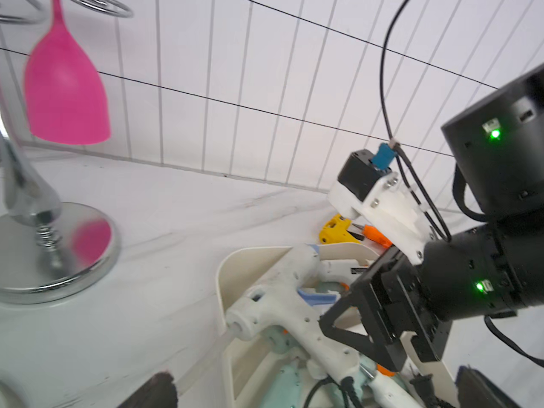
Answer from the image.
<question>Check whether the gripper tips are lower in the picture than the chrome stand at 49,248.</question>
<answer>yep</answer>
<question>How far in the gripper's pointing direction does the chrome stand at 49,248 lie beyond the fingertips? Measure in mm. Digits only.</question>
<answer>239</answer>
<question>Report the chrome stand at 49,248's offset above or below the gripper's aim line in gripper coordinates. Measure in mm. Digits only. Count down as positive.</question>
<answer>101</answer>
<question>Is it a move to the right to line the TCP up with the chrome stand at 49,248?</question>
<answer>nope</answer>
